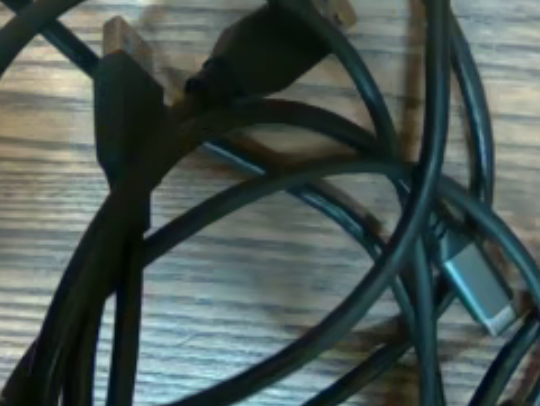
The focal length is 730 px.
For this image, is point (63, 243) less than 0.07 m away from the camera? True or false? false
For this image, is point (489, 14) less than 0.26 m away from the camera? True or false? true
For this image, is point (115, 12) less than 0.27 m away from the camera? True or false? true
For this image, is point (447, 108) less than 0.08 m away from the camera? True or false? false
For this image, is point (438, 149) less than 0.084 m away from the camera? True or false? false
For this image, is point (189, 93) less than 0.07 m away from the camera? True or false? false
Say the depth of point (157, 285). Somewhere near 0.182 m.
